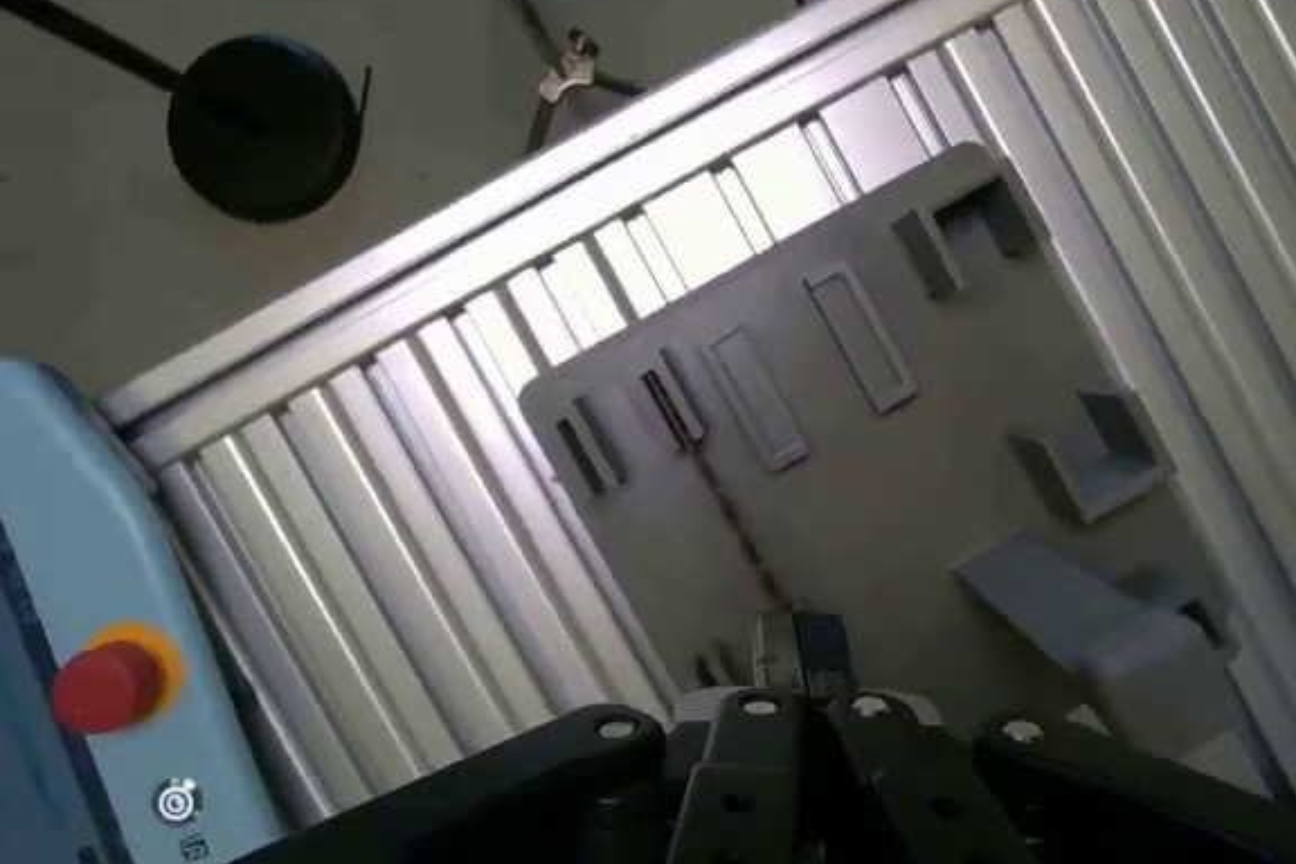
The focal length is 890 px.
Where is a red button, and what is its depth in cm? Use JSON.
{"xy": [106, 687], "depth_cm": 29.7}
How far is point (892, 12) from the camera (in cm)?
35.0
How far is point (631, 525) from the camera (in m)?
0.342
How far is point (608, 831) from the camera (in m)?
0.105
